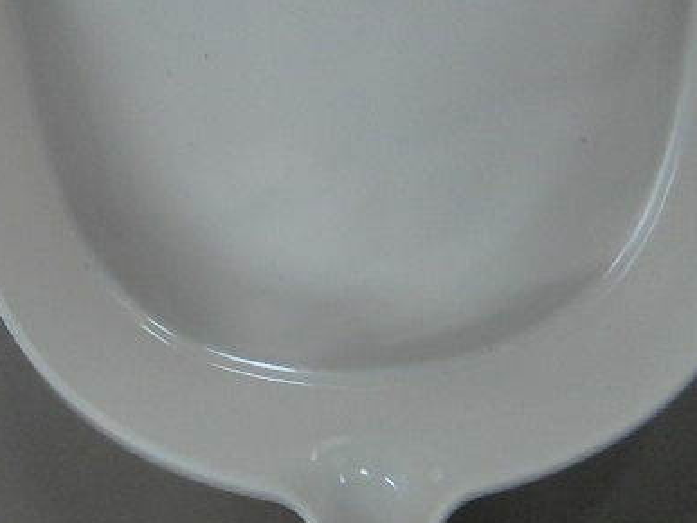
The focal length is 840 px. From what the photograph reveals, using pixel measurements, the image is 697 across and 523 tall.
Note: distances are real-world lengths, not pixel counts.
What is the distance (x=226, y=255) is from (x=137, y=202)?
3.6 cm

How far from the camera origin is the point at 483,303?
0.884ft

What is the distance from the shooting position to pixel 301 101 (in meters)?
0.275

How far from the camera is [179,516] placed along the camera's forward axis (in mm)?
274

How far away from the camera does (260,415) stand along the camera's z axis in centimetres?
26.2

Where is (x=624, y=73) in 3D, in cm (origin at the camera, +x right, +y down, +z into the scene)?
(8.8, -6.0, 28.0)

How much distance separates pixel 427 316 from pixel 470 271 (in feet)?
0.064

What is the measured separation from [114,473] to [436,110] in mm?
162

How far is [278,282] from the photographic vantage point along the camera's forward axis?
0.270 metres

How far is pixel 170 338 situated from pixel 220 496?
0.056 metres

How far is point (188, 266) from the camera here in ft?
0.904

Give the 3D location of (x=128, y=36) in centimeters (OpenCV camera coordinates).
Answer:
(-7.5, -7.7, 28.5)

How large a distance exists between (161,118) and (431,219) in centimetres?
9.5

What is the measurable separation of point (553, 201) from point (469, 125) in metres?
0.036

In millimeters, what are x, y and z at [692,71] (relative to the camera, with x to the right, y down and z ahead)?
(110, -61, 283)

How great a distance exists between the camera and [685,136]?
280 millimetres

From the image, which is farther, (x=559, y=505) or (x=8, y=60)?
(x=8, y=60)

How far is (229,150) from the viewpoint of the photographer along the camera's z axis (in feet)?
0.898

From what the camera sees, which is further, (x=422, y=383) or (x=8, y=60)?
(x=8, y=60)

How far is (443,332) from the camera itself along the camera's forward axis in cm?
26.9
